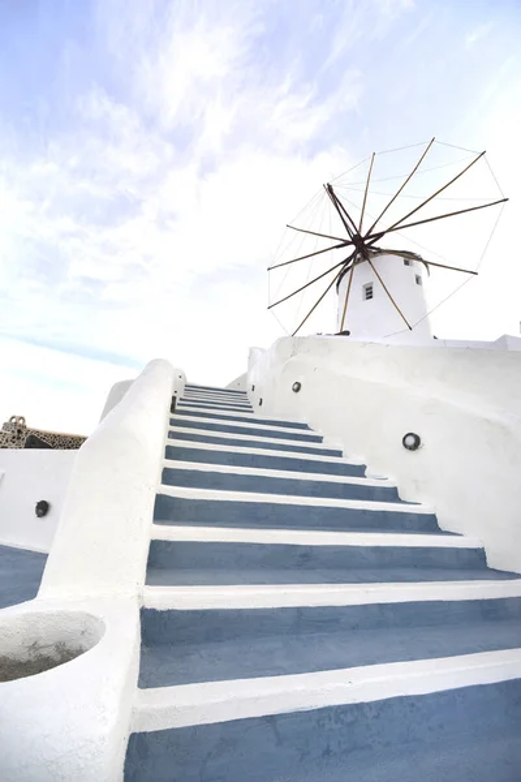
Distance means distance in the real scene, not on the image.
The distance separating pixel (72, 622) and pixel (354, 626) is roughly 1.4 m.
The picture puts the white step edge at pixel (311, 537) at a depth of 2.5 m.
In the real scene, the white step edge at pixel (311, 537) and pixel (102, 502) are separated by 1.3 m, point to point.
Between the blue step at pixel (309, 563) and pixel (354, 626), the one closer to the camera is pixel (354, 626).
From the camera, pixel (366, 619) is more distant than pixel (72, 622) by 0.6 m.
